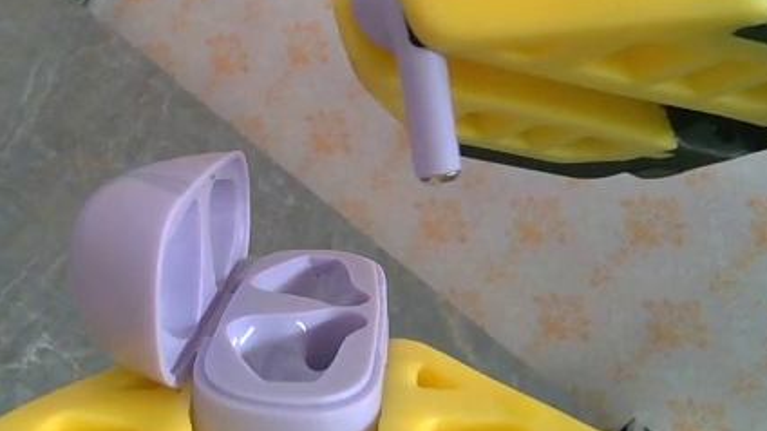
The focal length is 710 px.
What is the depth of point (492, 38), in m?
0.081
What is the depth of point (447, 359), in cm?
8.4
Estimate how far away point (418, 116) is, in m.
0.086
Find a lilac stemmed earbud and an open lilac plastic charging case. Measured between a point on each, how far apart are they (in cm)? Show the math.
Lilac stemmed earbud: at (424, 93), depth ≈ 8.6 cm
Open lilac plastic charging case: at (284, 410), depth ≈ 6.6 cm
Difference across the image ≈ 3.5 cm
Depth difference = 8.6 - 6.6 = 2.0 cm
Distance = √(difference across the image² + depth difference²) = √(3.5² + 2.0²) = 4.0 cm
